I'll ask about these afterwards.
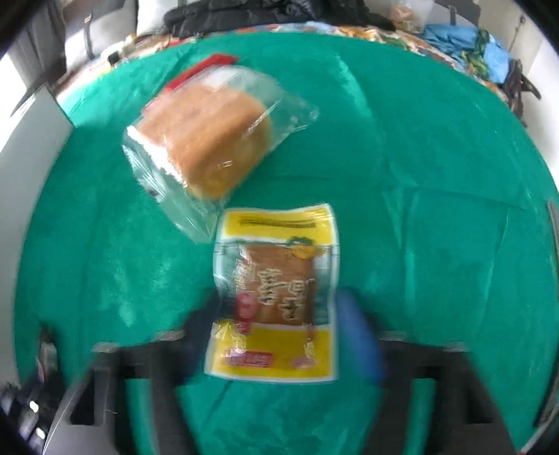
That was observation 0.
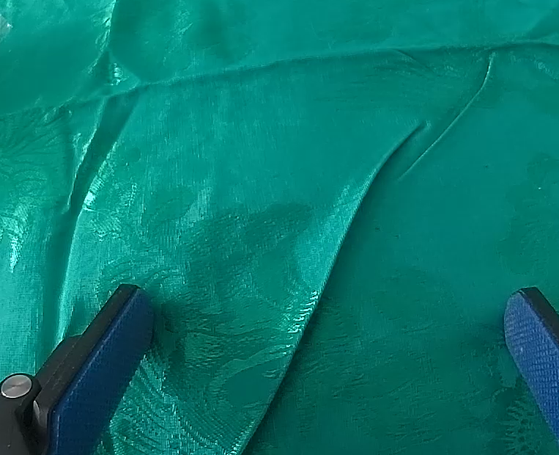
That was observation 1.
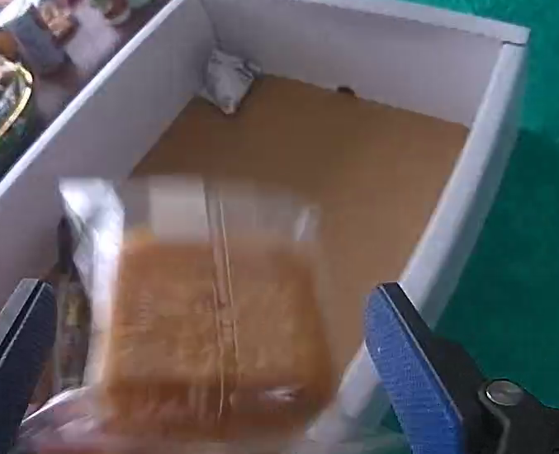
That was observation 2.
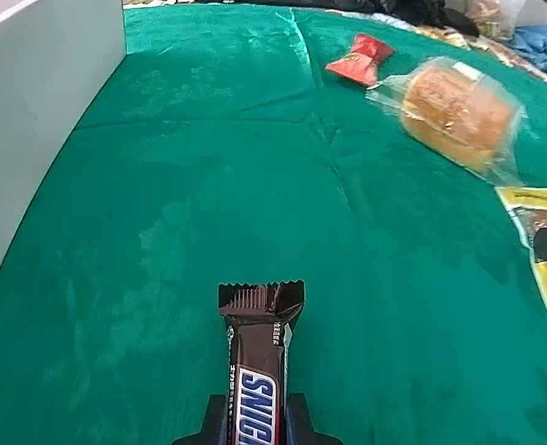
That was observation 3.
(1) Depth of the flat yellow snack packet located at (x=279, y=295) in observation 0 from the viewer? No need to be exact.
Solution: 0.11 m.
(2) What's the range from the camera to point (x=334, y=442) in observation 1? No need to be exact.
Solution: 0.10 m.
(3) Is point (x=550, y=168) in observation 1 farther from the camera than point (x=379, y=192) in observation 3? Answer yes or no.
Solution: No.
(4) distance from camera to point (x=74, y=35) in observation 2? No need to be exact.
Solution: 0.76 m.
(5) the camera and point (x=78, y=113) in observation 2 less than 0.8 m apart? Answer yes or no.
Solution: Yes.
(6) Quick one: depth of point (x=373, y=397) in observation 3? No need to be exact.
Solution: 0.13 m.
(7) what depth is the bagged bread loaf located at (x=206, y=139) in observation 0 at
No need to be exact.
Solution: 0.11 m.
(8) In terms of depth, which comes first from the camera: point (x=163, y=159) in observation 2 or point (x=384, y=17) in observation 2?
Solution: Point (x=384, y=17) in observation 2.
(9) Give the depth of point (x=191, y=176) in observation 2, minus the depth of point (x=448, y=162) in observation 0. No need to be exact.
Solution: 0.29 m.
